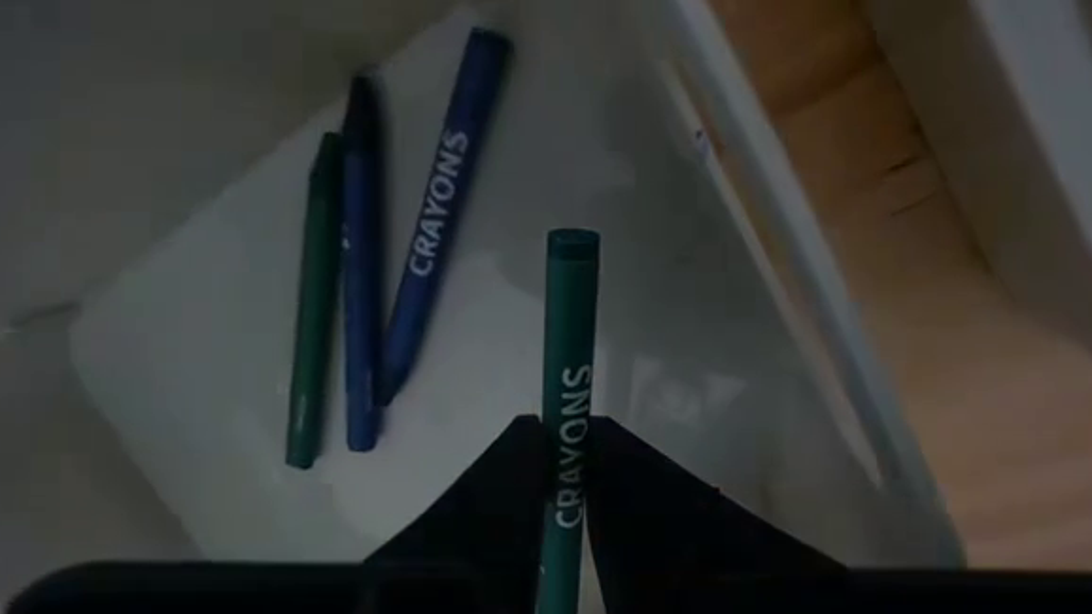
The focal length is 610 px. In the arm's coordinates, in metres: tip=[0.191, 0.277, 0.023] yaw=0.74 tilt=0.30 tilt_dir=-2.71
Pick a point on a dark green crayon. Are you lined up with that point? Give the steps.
Dark green crayon: pixel (567, 426)
Going straight down, the gripper lands at: (605, 389)
Error right in the image: about 0.002 m
Error up in the image: about 0.009 m, after correcting for the viewing angle (in raw pixels, the point is below the landing spot)
Image right, in the arm's axes = (cos(yaw), sin(yaw)) = (cos(0.74), sin(0.74)) = (0.738, 0.674)
Image up, in the arm's axes = (-sin(yaw), cos(yaw)) = (-0.674, 0.738)
Move = error right * image right + error up * image up = 0.002 * (0.738, 0.674) + 0.009 * (-0.674, 0.738) = (-0.005, 0.008) m
Target = tip + move = (0.191, 0.277) + (-0.005, 0.008) = (0.186, 0.285) m
Distance to move = sqrt((-0.005)^2 + 0.008^2) = 0.009 m
Lined up (within 0.02 m)? 0.009 < 0.02, so yes
